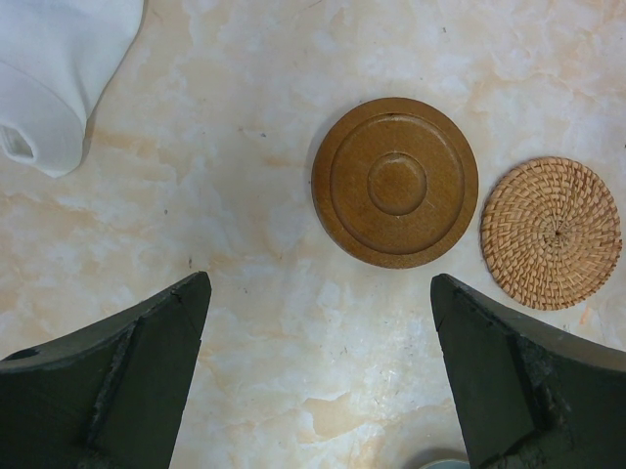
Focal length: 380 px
Depth to the white cloth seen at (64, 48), please. Roughly is fine.
about 21 cm

How far is it, along the gripper's heading, from the fingertips to the woven coaster seen at (551, 234)? Roughly is fine.
about 9 cm

Is the wooden coaster seen at (394, 181) to the gripper's left or to its right?
right

